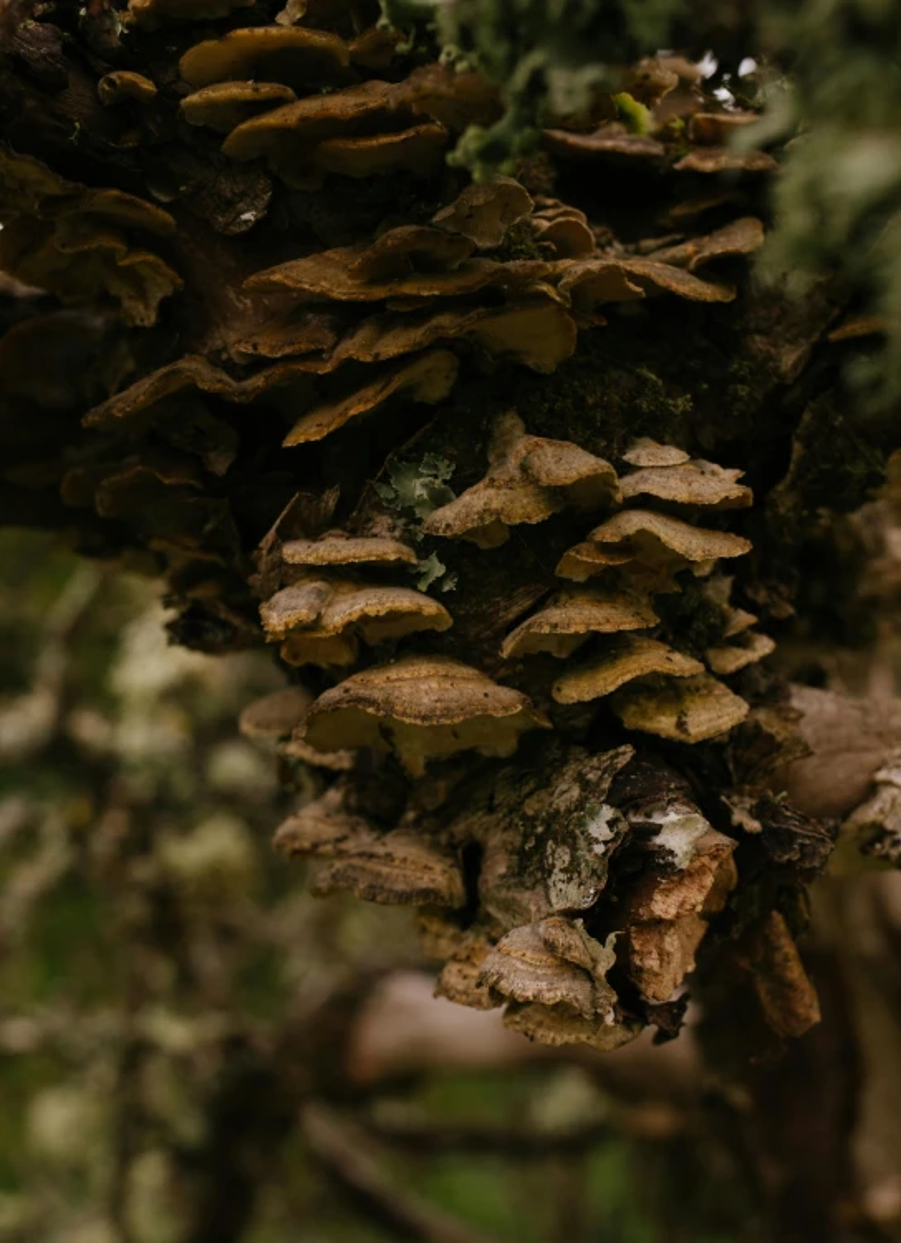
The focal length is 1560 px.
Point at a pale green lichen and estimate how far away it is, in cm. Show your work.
Pixel: (418, 484)
Edge pixels: (378, 493), (449, 478)
Size in the image = sqrt((449 - 378)^2 + (493 - 478)^2) = 73 px
Actual size ≈ 1.4 cm
Distance from the camera = focal length * actual size / size in the image = 1560 * 1.4 / 73 = 29.9 cm
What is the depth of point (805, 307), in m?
0.31
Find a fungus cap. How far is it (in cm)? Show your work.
Pixel: (421, 711)
Edge pixels: (308, 715), (540, 713)
Size in the image = sqrt((540 - 308)^2 + (715 - 713)^2) = 232 px
Actual size ≈ 4.2 cm
Distance from the camera = focal length * actual size / size in the image = 1560 * 4.2 / 232 = 28.2 cm
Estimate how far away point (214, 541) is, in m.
0.33
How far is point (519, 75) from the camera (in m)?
0.23
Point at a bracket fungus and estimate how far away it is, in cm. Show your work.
Pixel: (524, 486)
Edge pixels: (423, 526), (602, 458)
Size in the image = sqrt((602 - 423)^2 + (526 - 458)^2) = 191 px
Actual size ≈ 3.4 cm
Distance from the camera = focal length * actual size / size in the image = 1560 * 3.4 / 191 = 27.8 cm
